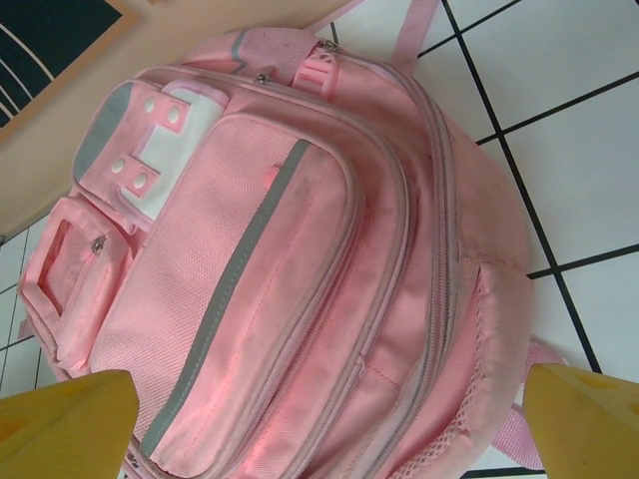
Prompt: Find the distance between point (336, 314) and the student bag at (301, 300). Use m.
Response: Somewhere around 0.021 m.

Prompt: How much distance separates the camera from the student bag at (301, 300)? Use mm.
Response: Somewhere near 204 mm.

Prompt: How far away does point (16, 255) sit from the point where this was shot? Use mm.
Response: Maybe 654 mm.

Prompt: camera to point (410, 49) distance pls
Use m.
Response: 0.330 m from the camera.

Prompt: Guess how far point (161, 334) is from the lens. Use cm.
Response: That's 25.2 cm.

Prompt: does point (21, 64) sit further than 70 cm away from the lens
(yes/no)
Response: no

